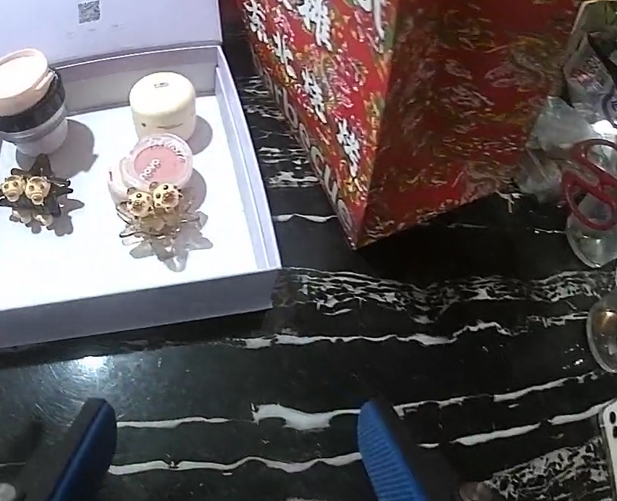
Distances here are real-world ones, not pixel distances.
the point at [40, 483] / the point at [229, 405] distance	21.2 cm
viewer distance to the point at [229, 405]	27.3 cm
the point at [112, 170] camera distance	31.0 cm
